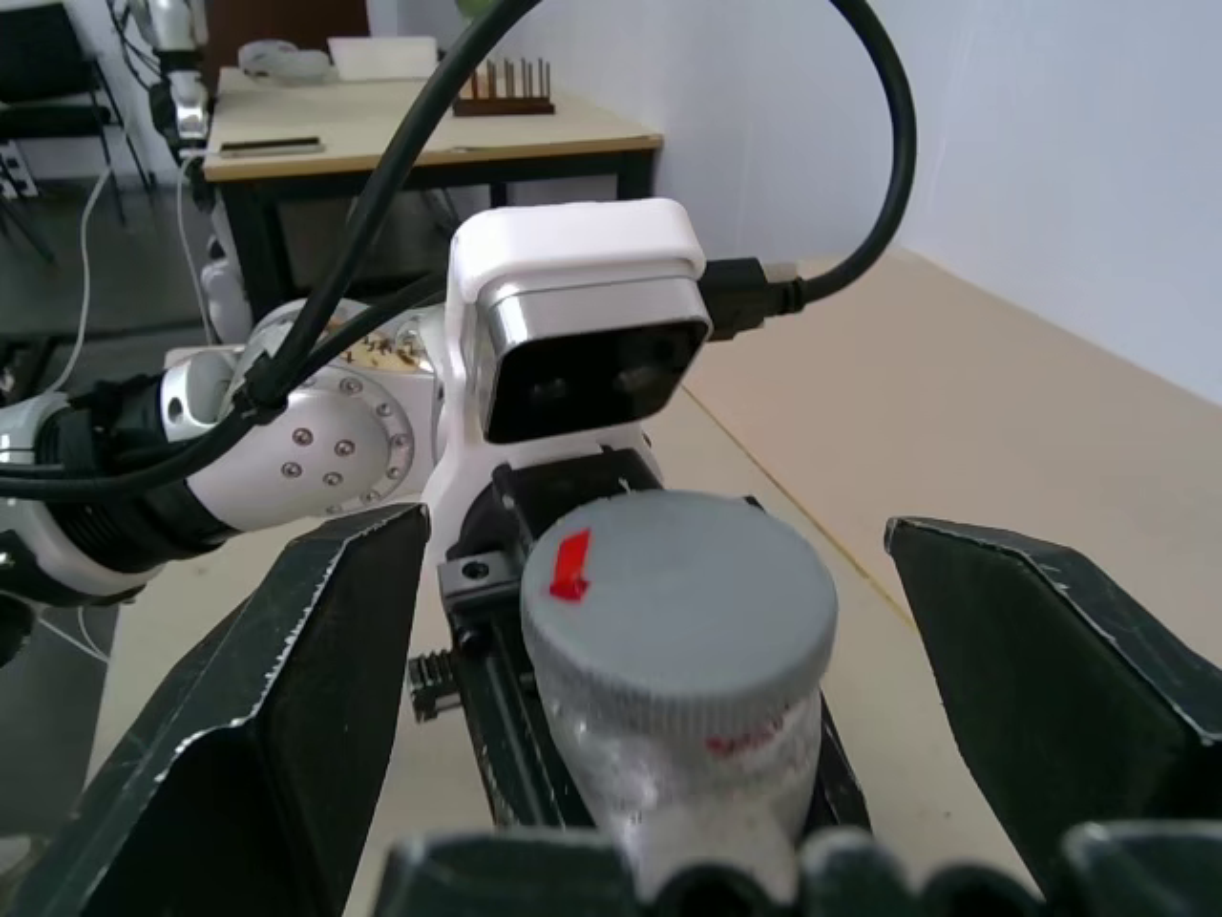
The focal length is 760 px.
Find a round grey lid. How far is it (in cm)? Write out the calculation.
Location: (680, 610)
Opposite edges: (522, 613), (835, 613)
Size in pixels = 835 − 522 = 313 px
Actual size ≈ 4.5 cm
Depth = focal length × actual size / size in pixels = 760 × 4.5 / 313 = 10.9 cm
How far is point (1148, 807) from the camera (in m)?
0.06
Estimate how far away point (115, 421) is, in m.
0.23
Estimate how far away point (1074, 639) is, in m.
0.07
